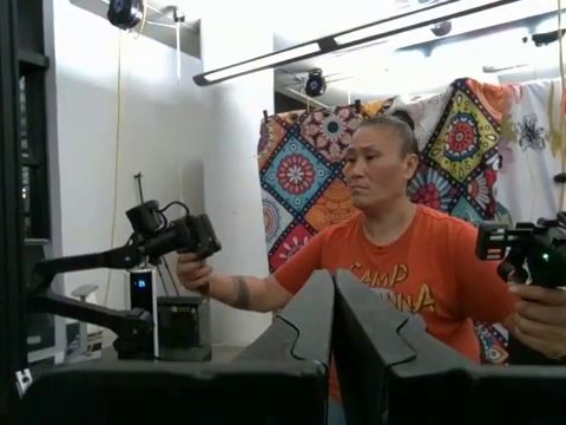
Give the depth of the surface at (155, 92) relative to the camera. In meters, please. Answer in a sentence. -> The camera is separated from the surface at (155, 92) by 3.48 m.
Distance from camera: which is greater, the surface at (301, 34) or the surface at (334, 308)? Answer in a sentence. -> Checking the surface at (301, 34) against the surface at (334, 308), the farther from the camera turns out to be the surface at (301, 34).
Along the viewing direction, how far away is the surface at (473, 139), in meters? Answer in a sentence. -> Looking through the camera, the surface at (473, 139) is about 1.58 m away.
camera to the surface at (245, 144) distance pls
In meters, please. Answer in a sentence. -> The depth of the surface at (245, 144) is 3.27 m.
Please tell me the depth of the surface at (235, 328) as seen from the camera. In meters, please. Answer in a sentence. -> The z-distance from the camera to the surface at (235, 328) is 3.34 m.
